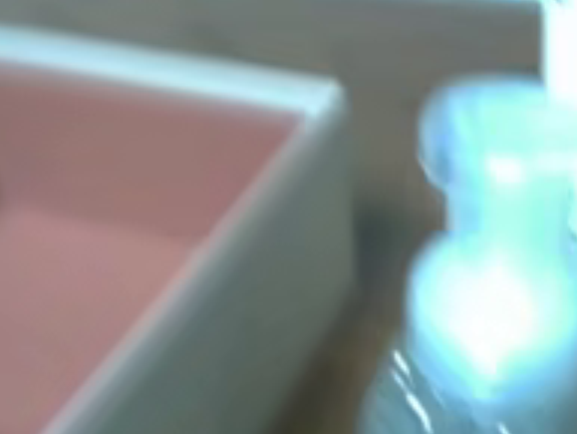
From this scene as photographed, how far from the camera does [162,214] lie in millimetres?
427

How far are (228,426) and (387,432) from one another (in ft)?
0.367

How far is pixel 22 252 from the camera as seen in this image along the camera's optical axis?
1.436 feet

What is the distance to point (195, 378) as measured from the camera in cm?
28.2

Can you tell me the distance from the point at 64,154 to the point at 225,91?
95mm

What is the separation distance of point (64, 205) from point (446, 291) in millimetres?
282

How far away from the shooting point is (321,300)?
1.192 feet

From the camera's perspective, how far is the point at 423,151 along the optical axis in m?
0.481

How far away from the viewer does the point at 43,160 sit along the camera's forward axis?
438 mm

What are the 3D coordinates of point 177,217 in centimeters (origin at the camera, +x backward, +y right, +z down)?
(-42.4, -4.6, 0.0)

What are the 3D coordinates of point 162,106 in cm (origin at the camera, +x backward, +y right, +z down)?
(-38.9, -4.8, -4.3)

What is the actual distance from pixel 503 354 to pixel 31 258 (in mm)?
282

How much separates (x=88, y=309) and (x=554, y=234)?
254 mm

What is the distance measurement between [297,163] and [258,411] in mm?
87

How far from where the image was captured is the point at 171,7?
2.113 feet

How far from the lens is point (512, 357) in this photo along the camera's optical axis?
0.646ft

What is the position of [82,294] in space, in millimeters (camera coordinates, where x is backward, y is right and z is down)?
(-411, -83, 32)

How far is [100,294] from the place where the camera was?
41.0 centimetres
